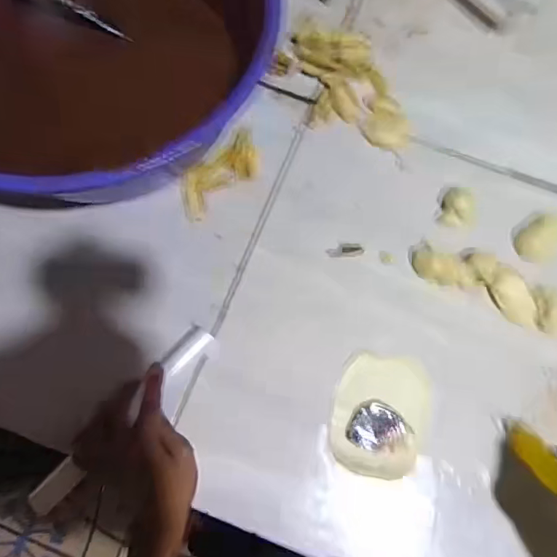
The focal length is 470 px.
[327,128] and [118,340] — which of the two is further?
[327,128]

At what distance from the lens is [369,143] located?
0.600 m

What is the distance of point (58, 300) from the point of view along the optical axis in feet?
1.743

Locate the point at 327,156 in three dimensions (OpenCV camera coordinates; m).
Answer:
(0.063, -0.155, 0.596)

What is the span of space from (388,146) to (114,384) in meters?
0.435

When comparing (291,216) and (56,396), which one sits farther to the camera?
(291,216)

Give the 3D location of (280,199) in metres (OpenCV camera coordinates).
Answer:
(0.003, -0.097, 0.574)

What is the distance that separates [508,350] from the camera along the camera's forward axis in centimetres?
52.8

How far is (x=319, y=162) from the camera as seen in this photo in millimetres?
594

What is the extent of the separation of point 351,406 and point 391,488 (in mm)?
92

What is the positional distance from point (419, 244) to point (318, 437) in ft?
0.827

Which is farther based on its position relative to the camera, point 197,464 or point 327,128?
point 327,128

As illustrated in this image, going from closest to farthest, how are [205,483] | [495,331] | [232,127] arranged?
[205,483], [495,331], [232,127]

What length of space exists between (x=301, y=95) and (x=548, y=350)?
0.428 metres

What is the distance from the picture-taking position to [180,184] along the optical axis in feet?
1.858

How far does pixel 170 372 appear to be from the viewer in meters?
0.495

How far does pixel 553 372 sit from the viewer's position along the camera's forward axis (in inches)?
20.67

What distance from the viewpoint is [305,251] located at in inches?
21.79

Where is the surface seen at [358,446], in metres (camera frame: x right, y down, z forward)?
(0.085, 0.178, 0.498)

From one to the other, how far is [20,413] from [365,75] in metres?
0.569

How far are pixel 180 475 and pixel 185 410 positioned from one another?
6.6 cm

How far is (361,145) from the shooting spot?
1.969 feet

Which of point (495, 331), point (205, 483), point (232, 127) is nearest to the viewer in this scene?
point (205, 483)
